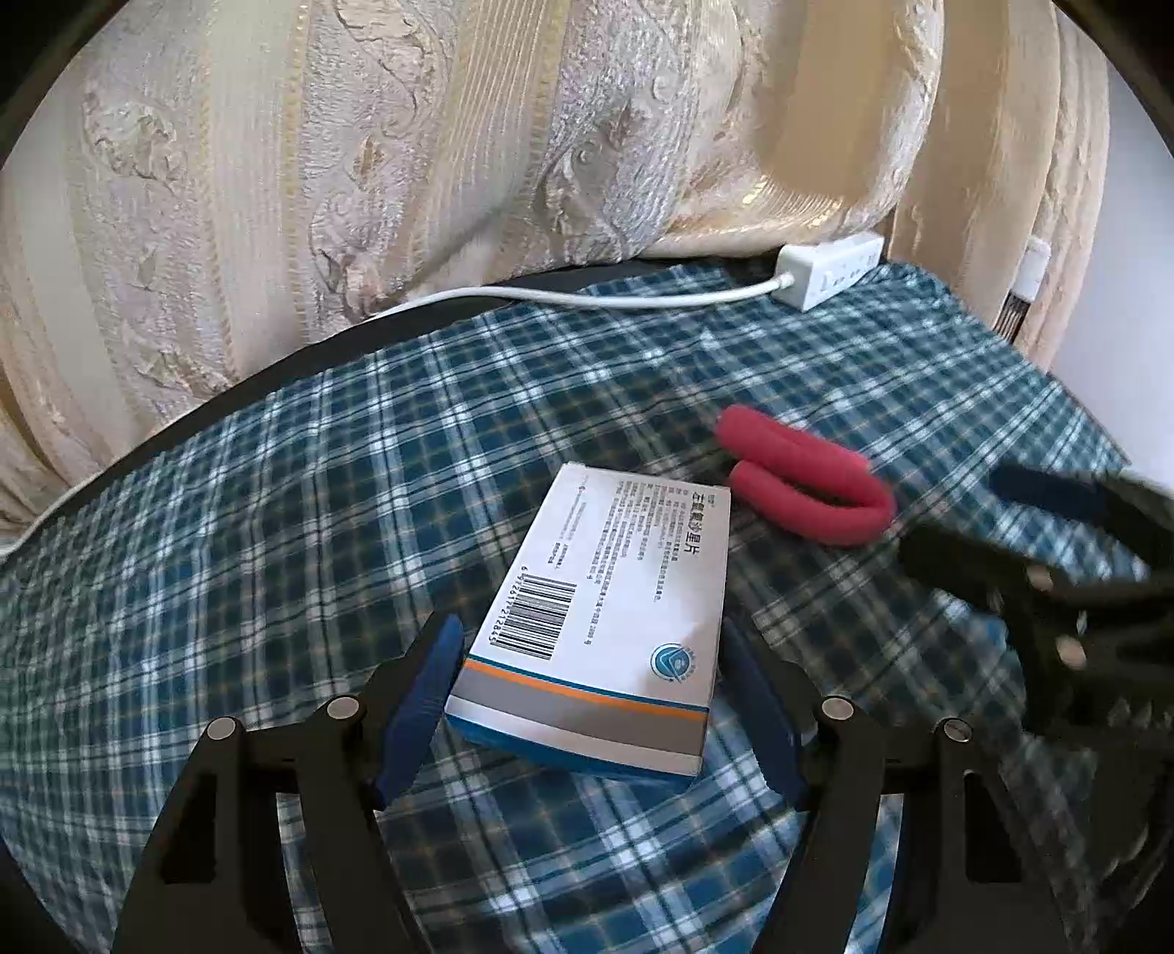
With axes x right, y down, z forward, give the vector in inches that goes from the camera to the folded red foam roll. (3.5, -0.1, 6.7)
